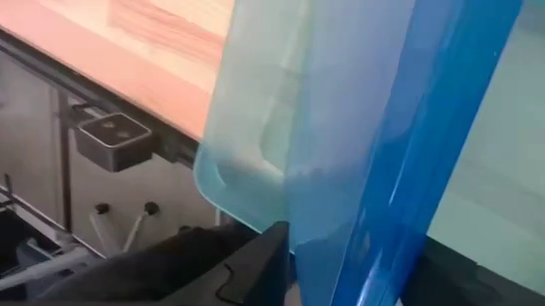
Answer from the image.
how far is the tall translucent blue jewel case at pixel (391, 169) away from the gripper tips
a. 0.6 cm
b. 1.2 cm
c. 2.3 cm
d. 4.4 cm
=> d
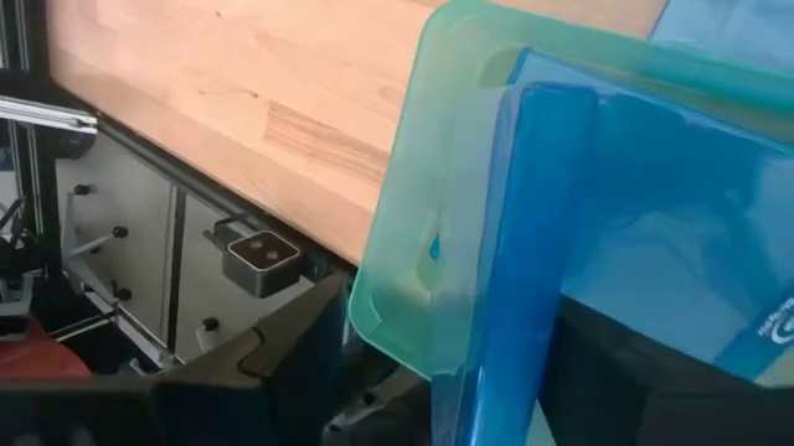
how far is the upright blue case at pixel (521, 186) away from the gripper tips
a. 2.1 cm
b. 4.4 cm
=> b
